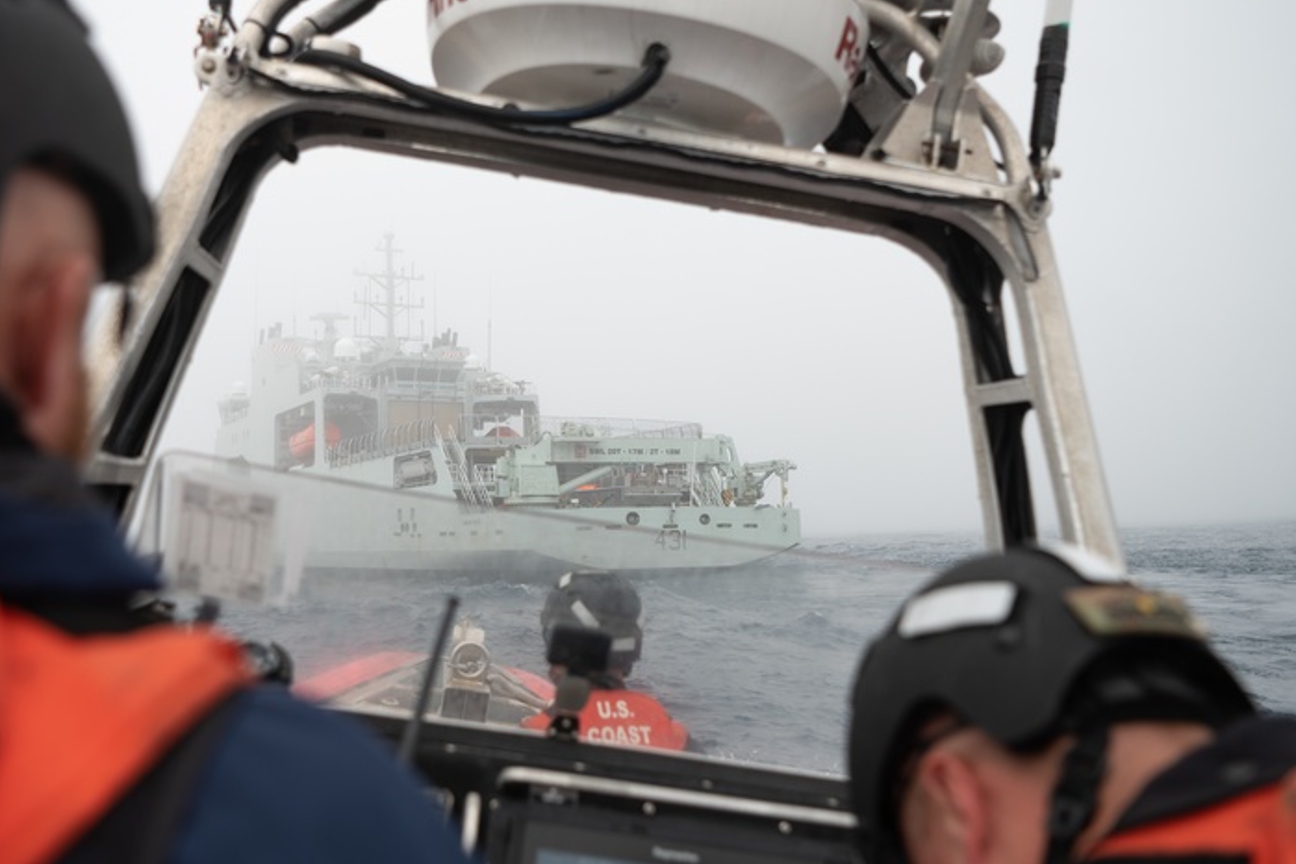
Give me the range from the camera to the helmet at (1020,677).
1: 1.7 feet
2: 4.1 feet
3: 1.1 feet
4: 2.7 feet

4

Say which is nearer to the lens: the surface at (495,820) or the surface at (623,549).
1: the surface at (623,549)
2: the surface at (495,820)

2

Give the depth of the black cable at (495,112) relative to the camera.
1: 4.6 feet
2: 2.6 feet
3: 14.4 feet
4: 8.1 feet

1

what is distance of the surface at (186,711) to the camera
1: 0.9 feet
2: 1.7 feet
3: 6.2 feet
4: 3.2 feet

2

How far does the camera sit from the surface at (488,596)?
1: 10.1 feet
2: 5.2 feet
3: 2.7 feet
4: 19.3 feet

2

